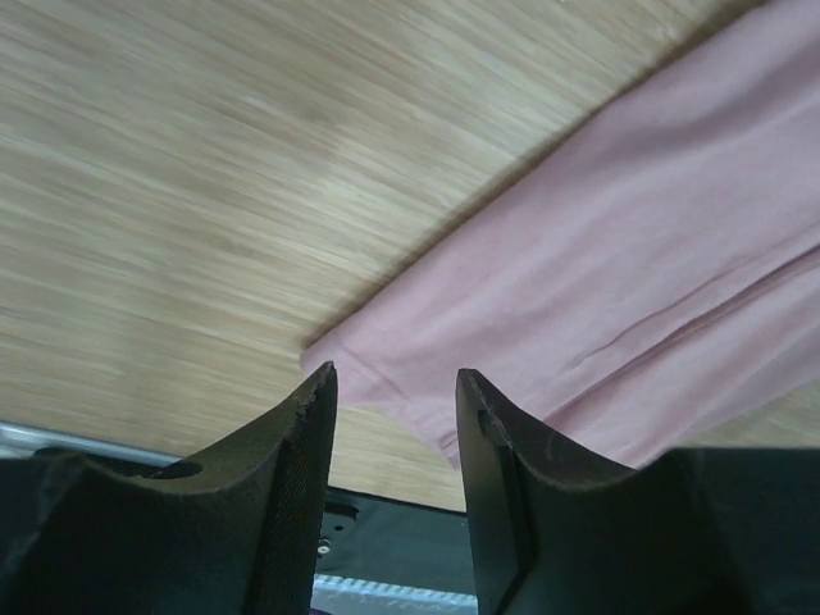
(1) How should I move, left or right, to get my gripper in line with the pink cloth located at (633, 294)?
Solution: Right, I think.
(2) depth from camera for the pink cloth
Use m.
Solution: The camera is 0.260 metres from the pink cloth.
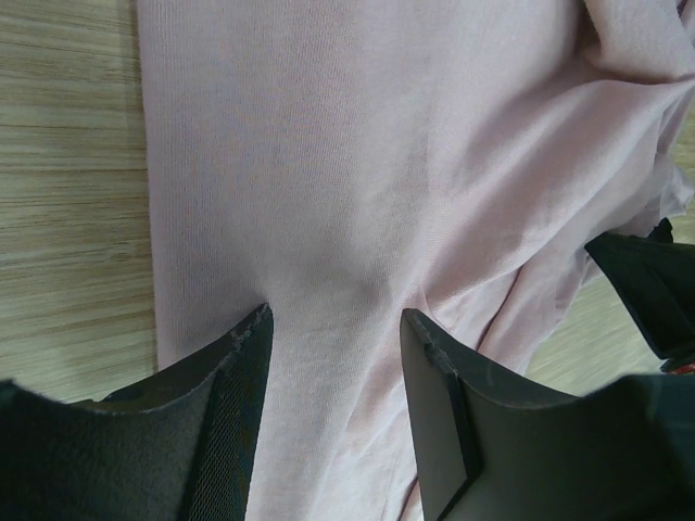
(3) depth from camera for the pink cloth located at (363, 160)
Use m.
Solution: The camera is 0.143 metres from the pink cloth.
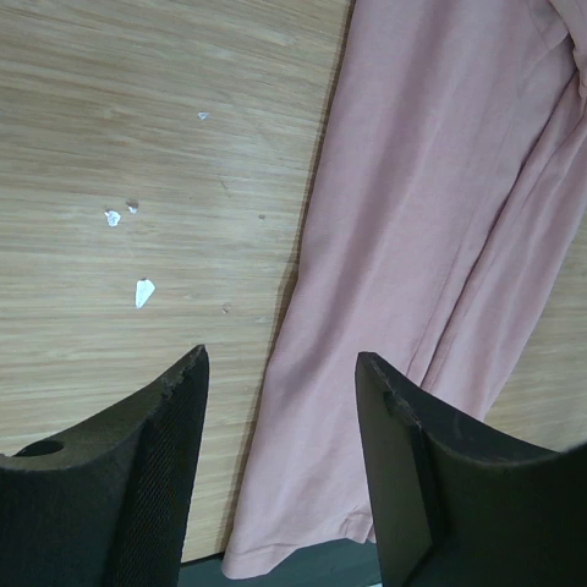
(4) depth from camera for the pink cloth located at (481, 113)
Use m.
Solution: The camera is 0.274 metres from the pink cloth.
